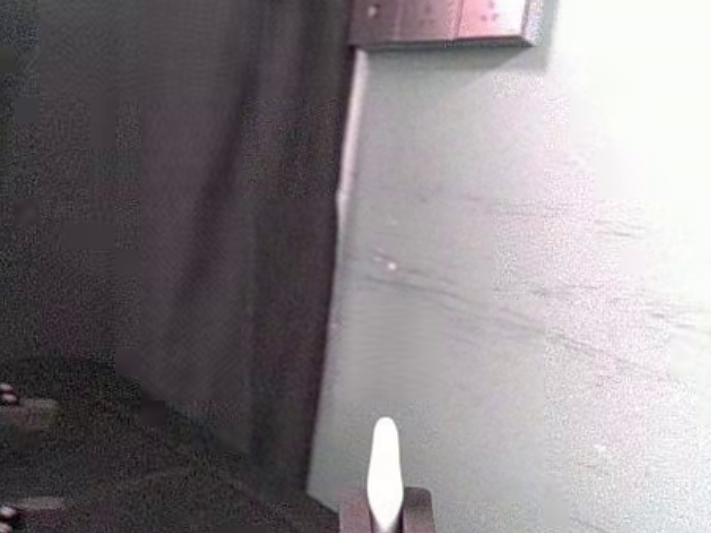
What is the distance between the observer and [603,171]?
2.264 feet

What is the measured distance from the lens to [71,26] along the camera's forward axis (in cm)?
71.9

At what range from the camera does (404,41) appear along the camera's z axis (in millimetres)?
814

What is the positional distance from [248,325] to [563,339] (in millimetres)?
443

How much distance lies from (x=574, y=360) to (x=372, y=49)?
495 mm

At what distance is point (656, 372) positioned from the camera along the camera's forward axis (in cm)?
65.6

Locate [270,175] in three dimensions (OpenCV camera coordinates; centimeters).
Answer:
(-12.0, -12.8, 87.9)

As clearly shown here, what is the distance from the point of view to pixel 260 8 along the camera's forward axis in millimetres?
831

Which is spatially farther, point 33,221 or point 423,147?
point 423,147

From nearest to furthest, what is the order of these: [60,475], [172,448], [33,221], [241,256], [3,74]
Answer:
[60,475] → [172,448] → [3,74] → [33,221] → [241,256]

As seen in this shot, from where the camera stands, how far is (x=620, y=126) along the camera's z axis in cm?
67.7

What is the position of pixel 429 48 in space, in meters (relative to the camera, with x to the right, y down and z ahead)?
(0.097, -0.285, 0.816)

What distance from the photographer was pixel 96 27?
0.73 metres

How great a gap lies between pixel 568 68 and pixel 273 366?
0.56 m

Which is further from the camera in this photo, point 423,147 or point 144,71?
point 423,147

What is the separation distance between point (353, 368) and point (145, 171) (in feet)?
1.32

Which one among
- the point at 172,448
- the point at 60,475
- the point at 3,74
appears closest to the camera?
the point at 60,475

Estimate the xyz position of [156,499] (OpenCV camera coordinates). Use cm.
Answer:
(-16.9, 19.8, 52.0)

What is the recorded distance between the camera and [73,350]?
0.82 m

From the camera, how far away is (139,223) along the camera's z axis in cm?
82.2

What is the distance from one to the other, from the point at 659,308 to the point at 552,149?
0.702ft

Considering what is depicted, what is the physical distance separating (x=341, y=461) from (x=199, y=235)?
396 millimetres
